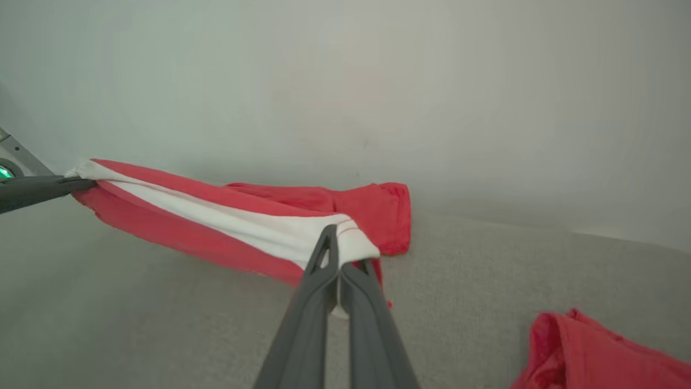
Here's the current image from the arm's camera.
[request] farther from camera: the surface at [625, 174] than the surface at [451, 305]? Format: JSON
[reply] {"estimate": true}
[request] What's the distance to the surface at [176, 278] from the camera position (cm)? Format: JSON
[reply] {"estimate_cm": 32.3}
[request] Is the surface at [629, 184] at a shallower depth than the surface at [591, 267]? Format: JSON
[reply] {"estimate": false}
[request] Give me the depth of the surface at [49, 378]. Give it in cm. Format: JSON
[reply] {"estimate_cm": 26.1}
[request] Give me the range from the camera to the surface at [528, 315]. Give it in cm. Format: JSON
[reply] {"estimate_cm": 22.7}
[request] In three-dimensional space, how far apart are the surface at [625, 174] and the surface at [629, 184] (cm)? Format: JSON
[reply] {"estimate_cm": 2.1}
